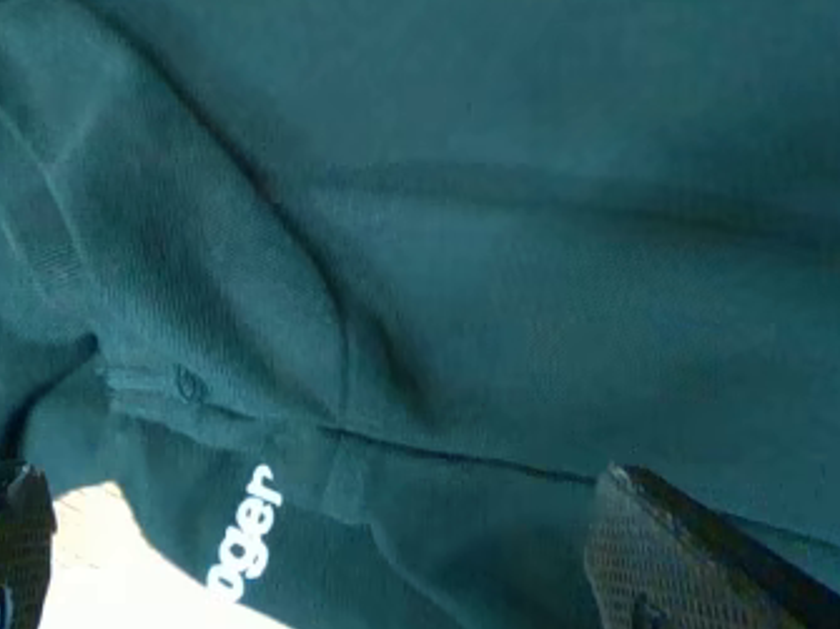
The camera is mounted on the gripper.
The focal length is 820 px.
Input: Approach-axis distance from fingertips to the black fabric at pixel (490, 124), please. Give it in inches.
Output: roughly 4.1 inches
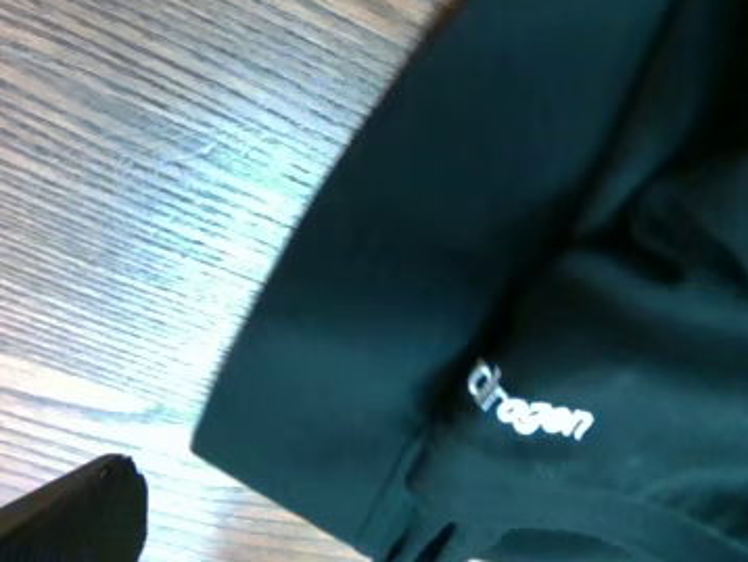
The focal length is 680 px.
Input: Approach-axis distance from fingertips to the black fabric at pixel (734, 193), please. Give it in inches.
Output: roughly 2.3 inches
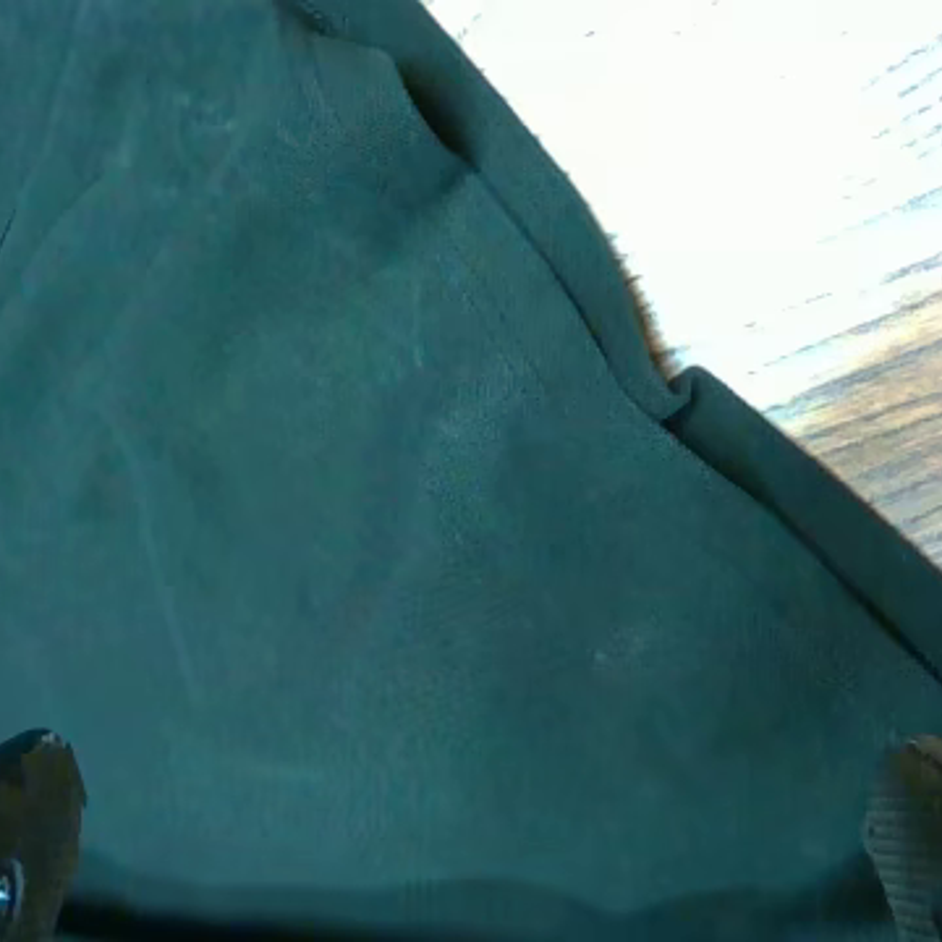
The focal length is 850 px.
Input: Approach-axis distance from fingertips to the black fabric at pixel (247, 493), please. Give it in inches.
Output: roughly 5.3 inches
